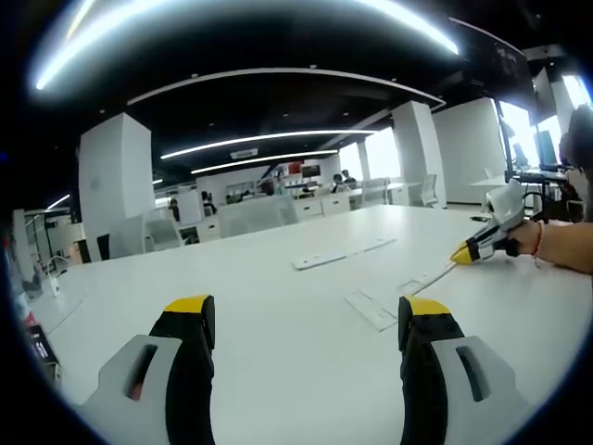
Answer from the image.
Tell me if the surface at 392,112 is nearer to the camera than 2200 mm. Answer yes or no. No
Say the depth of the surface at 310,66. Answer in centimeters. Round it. 241 cm
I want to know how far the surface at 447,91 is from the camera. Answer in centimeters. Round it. 274 cm
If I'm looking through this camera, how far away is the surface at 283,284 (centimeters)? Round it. 46 cm
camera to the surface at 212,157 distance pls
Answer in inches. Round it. 201 in
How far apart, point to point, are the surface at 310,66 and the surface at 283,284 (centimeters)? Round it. 326 cm
